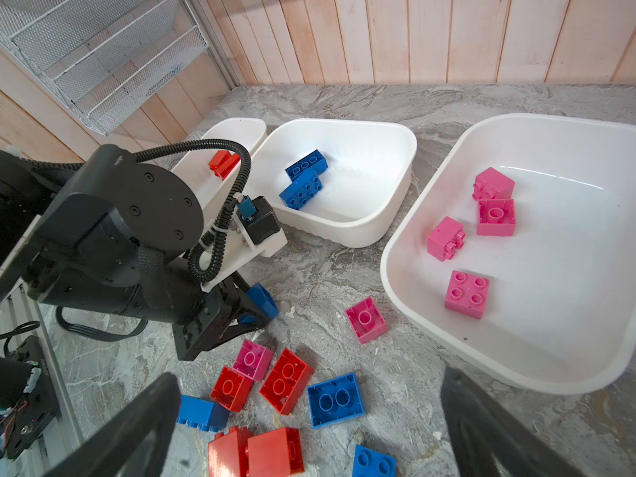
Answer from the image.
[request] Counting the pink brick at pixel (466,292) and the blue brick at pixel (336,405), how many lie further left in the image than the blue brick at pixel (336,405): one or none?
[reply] none
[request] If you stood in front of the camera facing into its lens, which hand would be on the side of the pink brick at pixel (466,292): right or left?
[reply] left
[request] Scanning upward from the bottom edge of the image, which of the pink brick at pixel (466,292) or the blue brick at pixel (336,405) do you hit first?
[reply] the blue brick
